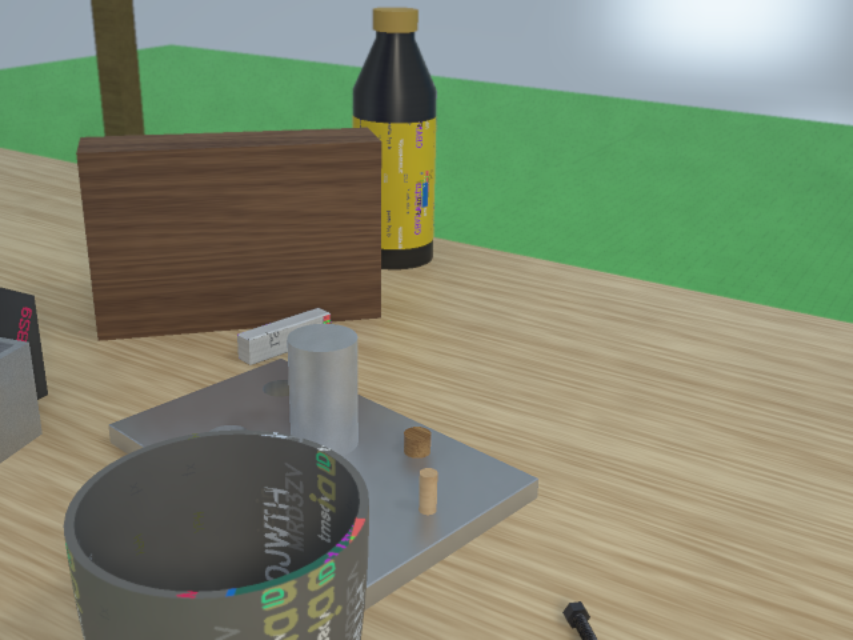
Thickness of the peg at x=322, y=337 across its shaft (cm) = 3.0
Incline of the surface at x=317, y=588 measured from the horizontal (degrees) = 89
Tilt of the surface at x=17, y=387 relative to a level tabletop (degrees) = 90
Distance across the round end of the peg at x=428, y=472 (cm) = 0.7
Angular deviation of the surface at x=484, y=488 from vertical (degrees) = 90
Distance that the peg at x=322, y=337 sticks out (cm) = 5.2
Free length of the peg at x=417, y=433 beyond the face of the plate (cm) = 0.9
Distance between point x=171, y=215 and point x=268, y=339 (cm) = 8.9
